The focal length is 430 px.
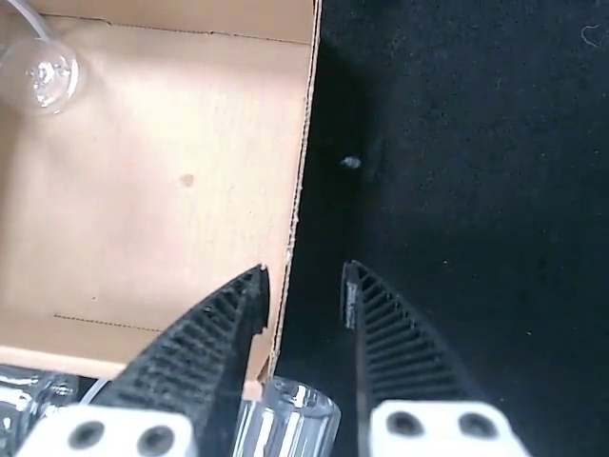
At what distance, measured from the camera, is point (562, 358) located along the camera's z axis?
0.595 ft

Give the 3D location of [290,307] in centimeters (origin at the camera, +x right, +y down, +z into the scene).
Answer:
(-0.4, 3.7, 18.7)

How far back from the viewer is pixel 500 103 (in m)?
0.193

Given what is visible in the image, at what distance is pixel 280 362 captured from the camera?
18.4 centimetres

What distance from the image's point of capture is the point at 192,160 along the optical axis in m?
0.192

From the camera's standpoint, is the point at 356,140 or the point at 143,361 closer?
the point at 143,361

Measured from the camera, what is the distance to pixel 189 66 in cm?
19.7

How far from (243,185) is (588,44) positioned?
16.8cm

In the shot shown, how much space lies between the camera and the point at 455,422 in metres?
0.078

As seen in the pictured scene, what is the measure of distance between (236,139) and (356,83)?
0.195 ft

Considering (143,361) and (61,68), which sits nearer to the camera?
(143,361)

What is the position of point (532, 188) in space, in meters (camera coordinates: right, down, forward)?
(0.101, -0.015, 0.188)

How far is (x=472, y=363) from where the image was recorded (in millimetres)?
182

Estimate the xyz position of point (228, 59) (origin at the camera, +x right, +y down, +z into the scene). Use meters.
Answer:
(-0.032, -0.074, 0.196)

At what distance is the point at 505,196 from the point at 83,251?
186 millimetres

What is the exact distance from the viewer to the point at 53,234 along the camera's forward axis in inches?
7.57

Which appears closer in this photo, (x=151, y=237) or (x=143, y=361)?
(x=143, y=361)

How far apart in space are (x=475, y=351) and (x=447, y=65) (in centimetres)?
12.6

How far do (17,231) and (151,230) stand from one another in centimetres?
6.1

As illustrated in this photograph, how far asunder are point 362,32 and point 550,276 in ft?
0.442

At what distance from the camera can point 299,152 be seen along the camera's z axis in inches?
7.49
